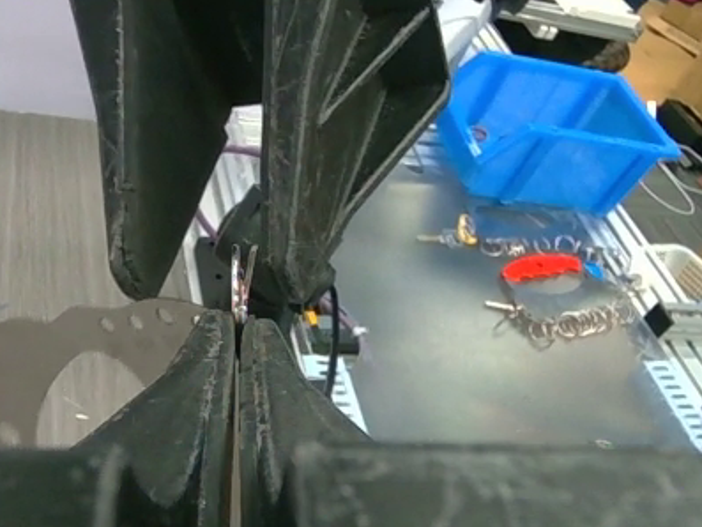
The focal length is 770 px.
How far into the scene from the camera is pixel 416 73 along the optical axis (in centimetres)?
19.5

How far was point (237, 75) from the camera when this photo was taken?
20.8cm

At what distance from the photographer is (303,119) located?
14.9 centimetres

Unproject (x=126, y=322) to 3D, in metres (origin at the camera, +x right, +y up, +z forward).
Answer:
(-0.185, -0.049, 0.611)

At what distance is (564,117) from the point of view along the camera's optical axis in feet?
3.383

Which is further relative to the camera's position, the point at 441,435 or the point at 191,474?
the point at 441,435

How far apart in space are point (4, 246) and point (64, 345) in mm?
113

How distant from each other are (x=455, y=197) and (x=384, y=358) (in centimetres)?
28.1

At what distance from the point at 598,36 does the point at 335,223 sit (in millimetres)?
1415

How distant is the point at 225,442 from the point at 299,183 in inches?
2.81

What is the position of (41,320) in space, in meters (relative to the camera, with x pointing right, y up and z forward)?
(-0.245, -0.046, 0.579)

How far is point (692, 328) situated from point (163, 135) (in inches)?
31.97

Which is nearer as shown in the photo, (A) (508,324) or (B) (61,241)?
(B) (61,241)

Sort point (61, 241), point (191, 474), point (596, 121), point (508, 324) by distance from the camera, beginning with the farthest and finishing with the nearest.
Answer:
point (596, 121) > point (508, 324) > point (61, 241) > point (191, 474)

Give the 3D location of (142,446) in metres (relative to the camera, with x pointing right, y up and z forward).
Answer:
(-0.022, -0.020, 0.080)

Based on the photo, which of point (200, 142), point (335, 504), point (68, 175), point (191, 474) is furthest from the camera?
point (68, 175)

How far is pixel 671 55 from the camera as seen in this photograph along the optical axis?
369.3 centimetres

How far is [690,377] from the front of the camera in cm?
83.4

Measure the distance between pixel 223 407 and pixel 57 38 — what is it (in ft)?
2.366

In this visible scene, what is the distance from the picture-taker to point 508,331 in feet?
2.545

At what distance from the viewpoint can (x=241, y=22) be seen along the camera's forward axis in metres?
0.197

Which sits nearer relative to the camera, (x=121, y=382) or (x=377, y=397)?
(x=121, y=382)

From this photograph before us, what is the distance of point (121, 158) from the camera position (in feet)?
0.525
